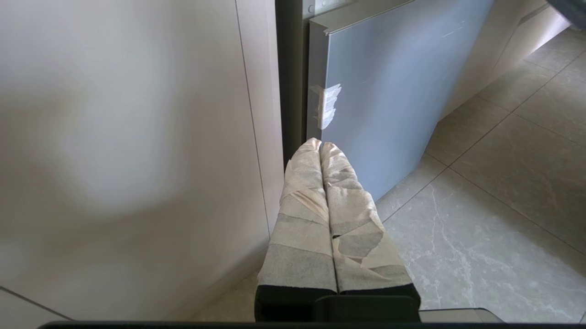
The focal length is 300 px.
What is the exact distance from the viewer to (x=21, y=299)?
0.457 metres

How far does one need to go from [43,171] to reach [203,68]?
9.34 inches

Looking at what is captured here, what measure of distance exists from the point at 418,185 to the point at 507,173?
15.74 inches

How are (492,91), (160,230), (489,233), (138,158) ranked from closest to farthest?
(138,158), (160,230), (489,233), (492,91)

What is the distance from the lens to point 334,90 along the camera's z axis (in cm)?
52.7

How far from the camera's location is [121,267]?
0.559 m

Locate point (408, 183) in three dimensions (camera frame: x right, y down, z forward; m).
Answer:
(0.478, 0.067, 1.220)

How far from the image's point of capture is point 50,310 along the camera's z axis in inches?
20.01

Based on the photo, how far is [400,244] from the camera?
1046 millimetres

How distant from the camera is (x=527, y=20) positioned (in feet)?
4.247

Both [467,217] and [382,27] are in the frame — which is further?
[467,217]

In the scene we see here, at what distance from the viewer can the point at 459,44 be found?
0.767 m

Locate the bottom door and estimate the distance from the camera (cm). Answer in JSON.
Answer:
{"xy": [389, 91], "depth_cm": 66.5}

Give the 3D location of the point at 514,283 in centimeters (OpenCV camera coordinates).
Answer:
(72.4, 38.0, 95.9)

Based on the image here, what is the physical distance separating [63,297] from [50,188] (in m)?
0.247

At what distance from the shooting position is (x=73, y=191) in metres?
0.407

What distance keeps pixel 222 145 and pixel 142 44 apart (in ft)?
0.736

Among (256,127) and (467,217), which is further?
(467,217)
